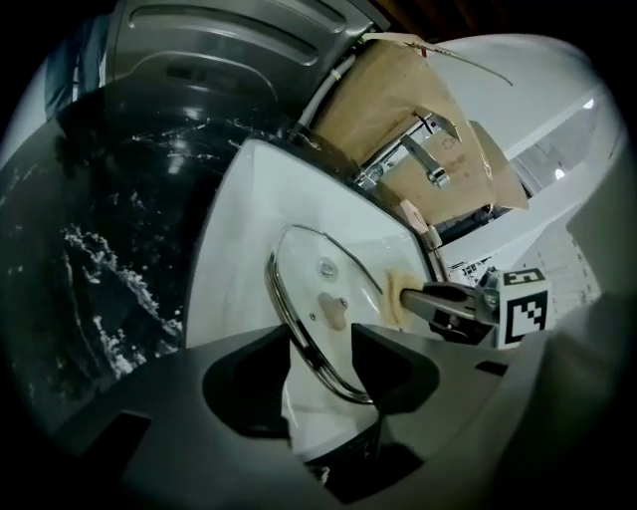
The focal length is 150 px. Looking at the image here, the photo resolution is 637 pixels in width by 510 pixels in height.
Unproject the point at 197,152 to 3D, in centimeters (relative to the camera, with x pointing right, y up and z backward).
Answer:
(-9.5, 7.8, -8.4)

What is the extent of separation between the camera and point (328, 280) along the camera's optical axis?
319 millimetres

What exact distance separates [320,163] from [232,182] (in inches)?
5.00

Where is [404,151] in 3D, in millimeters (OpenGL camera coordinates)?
(157, 188, -226)

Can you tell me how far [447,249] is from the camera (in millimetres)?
1197

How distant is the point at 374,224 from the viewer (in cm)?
33.4

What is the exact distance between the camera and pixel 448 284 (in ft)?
0.632

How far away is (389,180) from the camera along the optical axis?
13.72 inches

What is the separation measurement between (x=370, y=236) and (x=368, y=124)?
254mm

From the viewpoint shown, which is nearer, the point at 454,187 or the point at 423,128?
the point at 423,128

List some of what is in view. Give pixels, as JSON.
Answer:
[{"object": "white sink", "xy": [224, 248]}, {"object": "glass pot lid", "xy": [317, 285]}]

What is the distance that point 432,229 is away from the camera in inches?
19.60

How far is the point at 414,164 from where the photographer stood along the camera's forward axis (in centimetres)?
29.3

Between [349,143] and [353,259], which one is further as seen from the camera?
[353,259]

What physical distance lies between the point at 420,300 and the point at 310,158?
0.244m

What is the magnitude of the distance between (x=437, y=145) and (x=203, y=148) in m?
0.402

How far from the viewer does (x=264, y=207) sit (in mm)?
239

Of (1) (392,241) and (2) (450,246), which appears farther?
(2) (450,246)
